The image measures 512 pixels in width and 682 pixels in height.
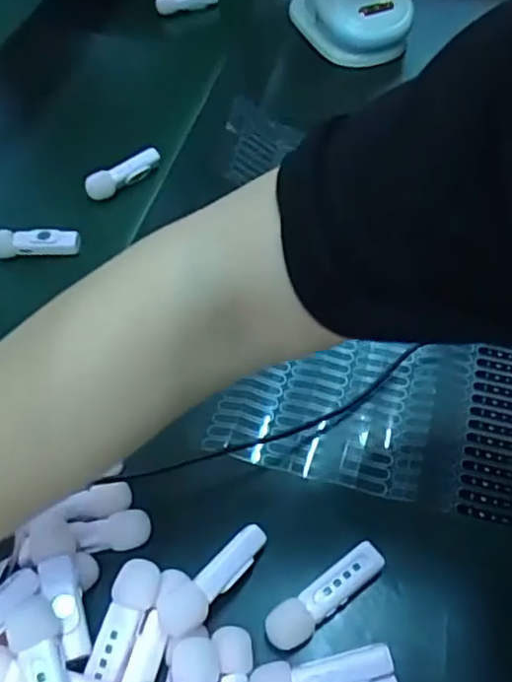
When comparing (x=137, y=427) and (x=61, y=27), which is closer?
(x=137, y=427)

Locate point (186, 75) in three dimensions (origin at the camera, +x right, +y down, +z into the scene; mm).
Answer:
(-86, -336, 806)

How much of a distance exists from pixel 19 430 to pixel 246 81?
63.6cm

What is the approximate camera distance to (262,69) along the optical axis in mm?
746

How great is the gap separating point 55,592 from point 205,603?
0.07 m

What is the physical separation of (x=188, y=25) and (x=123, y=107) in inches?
8.89

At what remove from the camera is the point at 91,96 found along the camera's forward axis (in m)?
0.89

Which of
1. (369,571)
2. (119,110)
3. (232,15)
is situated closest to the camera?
(369,571)

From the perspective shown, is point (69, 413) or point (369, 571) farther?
point (369, 571)

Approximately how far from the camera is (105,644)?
275mm

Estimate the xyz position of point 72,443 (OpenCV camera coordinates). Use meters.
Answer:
(-0.068, 0.039, 0.234)

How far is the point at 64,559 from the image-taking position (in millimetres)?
290

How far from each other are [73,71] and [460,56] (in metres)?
0.77

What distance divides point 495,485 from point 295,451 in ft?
0.37

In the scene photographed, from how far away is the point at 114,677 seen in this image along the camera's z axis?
270 mm

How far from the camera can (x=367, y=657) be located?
10.47 inches

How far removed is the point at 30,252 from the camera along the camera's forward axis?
0.47 meters

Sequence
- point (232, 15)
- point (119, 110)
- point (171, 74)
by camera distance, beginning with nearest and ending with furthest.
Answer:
point (232, 15), point (171, 74), point (119, 110)

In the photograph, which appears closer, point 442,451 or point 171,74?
point 442,451

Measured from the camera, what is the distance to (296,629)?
11.05 inches

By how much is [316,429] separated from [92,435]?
0.15 metres

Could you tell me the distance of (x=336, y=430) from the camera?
0.35 meters

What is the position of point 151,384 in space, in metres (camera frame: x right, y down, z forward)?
(-0.038, 0.016, 0.228)
